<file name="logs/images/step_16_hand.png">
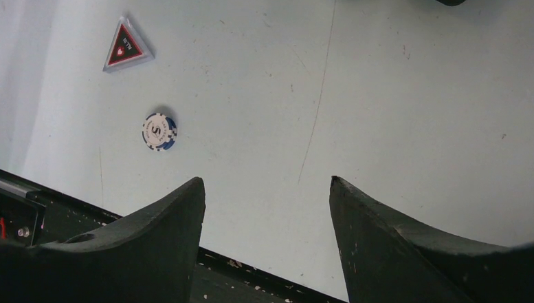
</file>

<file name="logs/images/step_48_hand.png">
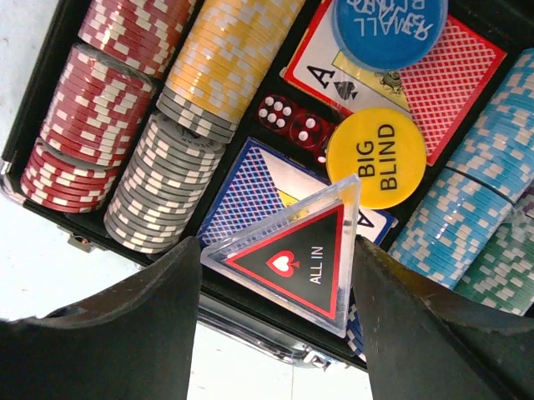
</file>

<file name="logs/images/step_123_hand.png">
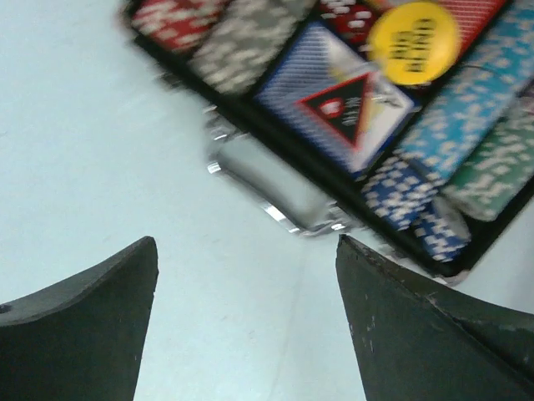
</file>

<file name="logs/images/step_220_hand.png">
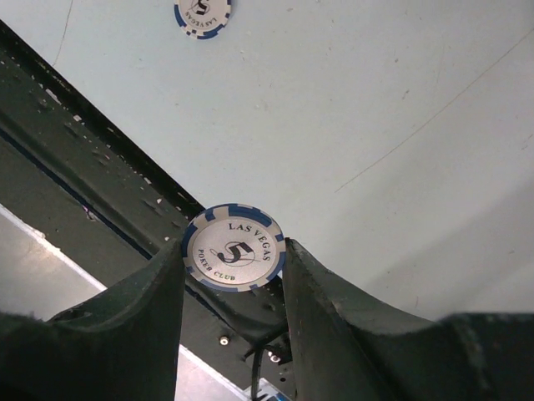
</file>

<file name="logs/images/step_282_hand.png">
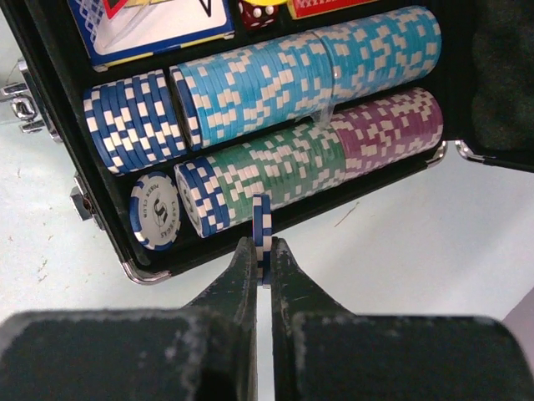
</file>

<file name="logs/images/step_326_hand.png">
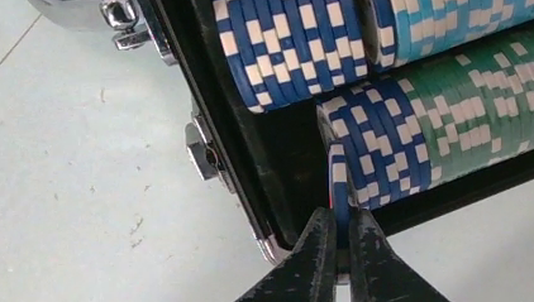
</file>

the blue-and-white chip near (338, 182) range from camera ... 137 mm
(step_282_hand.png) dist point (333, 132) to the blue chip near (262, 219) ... 74 mm
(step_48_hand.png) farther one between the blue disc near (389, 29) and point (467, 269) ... point (467, 269)
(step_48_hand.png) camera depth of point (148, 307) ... 84 mm
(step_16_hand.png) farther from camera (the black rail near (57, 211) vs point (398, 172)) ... the black rail near (57, 211)
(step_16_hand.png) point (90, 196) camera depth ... 375 mm
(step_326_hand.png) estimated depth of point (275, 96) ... 144 mm
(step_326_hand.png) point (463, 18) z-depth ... 137 mm
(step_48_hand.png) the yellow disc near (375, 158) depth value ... 175 mm
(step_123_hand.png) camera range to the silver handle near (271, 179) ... 275 mm
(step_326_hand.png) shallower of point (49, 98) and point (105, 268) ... point (49, 98)
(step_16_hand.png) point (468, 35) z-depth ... 243 mm
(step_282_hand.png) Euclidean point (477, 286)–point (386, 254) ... 130 mm
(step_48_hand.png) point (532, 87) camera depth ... 162 mm
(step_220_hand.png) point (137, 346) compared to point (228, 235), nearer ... point (137, 346)
